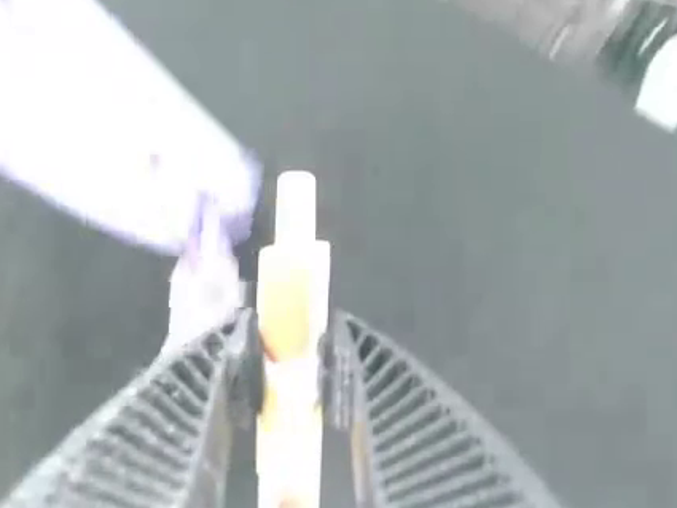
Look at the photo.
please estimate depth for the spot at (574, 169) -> 37 centimetres
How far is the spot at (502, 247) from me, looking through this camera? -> 35 centimetres
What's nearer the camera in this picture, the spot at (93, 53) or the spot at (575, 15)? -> the spot at (93, 53)
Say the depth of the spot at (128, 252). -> 31 centimetres
